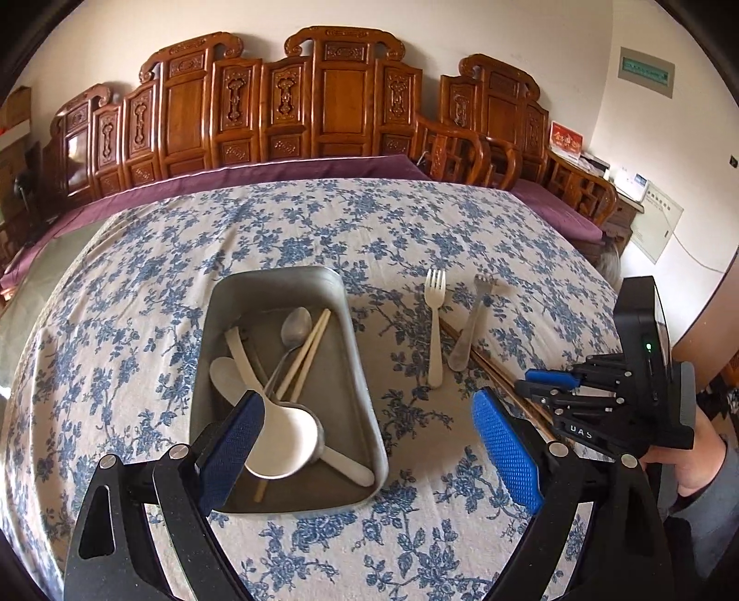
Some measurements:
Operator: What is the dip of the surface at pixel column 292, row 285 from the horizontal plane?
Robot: 82 degrees
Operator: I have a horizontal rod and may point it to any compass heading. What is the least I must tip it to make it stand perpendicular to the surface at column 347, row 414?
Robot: 89 degrees
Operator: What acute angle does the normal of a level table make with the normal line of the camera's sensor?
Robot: 47 degrees
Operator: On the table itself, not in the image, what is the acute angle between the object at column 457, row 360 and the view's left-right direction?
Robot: 62 degrees
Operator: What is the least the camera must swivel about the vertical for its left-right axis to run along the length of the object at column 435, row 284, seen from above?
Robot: 79 degrees
